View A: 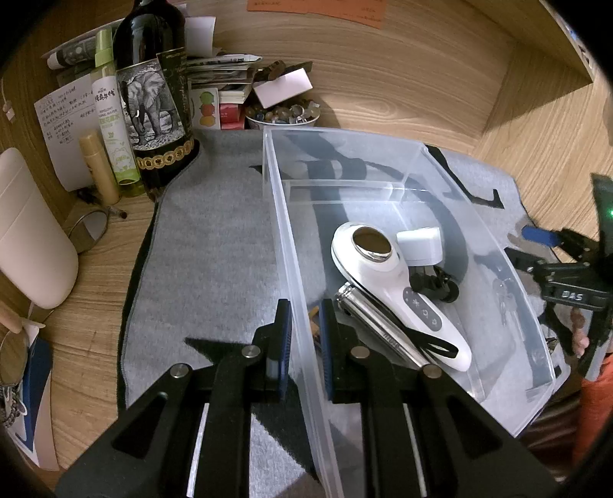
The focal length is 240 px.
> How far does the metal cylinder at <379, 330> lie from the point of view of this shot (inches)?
around 5.7 in
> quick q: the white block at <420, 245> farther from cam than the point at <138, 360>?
yes
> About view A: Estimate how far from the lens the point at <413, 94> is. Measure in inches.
around 13.1 in
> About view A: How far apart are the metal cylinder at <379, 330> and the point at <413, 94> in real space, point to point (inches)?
around 16.3 in
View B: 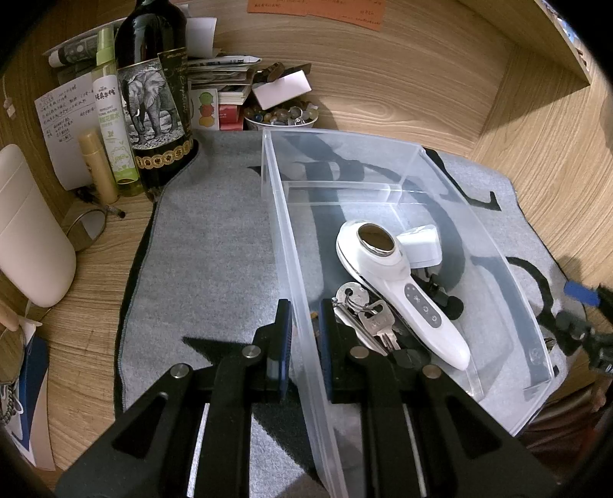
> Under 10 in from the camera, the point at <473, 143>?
no
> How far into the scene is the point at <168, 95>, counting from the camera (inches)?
around 5.7 in
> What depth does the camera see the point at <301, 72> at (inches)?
around 9.6 in
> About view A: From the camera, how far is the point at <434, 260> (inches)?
around 6.7 in
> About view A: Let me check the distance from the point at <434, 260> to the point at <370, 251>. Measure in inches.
around 2.4 in
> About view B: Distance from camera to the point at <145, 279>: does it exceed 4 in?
yes
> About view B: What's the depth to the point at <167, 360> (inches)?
around 4.9 in
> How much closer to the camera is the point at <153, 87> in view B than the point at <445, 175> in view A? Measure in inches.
2.1 in
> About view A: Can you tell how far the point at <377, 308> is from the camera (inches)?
around 6.0 in
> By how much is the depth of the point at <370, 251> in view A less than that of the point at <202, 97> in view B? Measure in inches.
2.2 in
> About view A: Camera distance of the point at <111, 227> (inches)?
around 7.8 in
